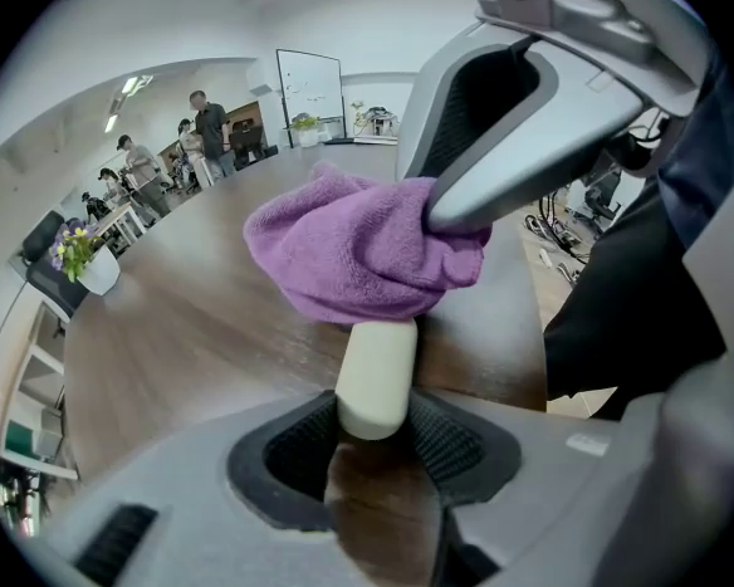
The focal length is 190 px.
Of the two, point [529, 304] and point [274, 143], which is closest to the camera?
=> Point [529, 304]
Of the two, point [394, 130] and point [385, 358], which is closest to the camera?
=> Point [385, 358]
Of the two, point [382, 343] and point [215, 213], which is closest to the camera?
=> Point [382, 343]
What's the distance to point [419, 466] from the camera position?
=> 8.2 cm
